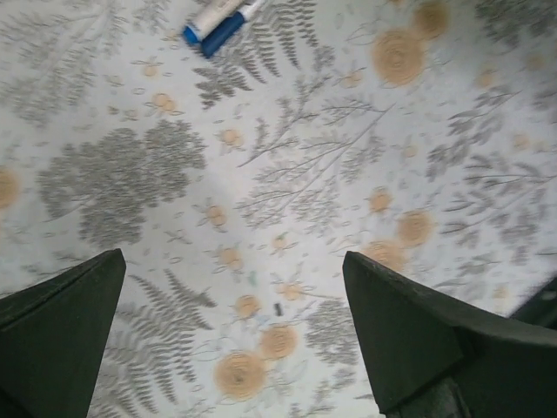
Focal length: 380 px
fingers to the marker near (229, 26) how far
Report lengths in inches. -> 8.3
